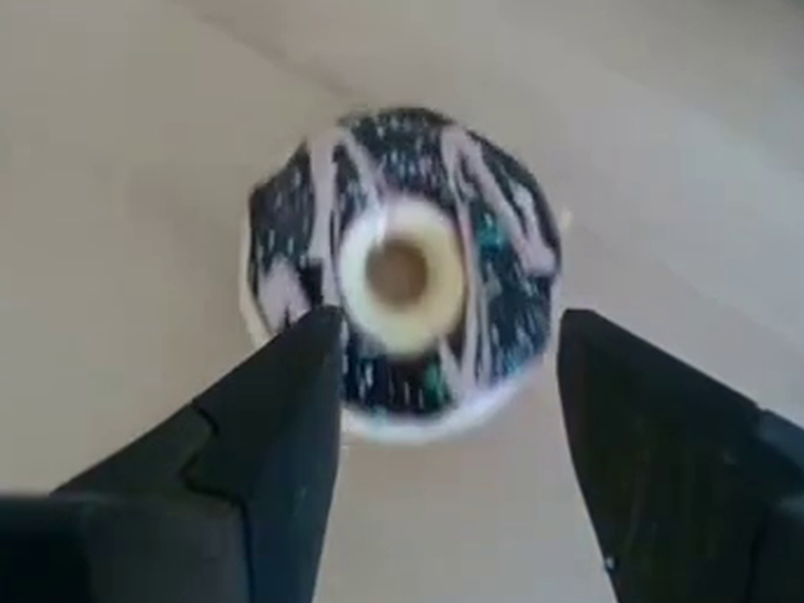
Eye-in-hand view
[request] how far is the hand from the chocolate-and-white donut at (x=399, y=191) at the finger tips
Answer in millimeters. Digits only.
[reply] 82
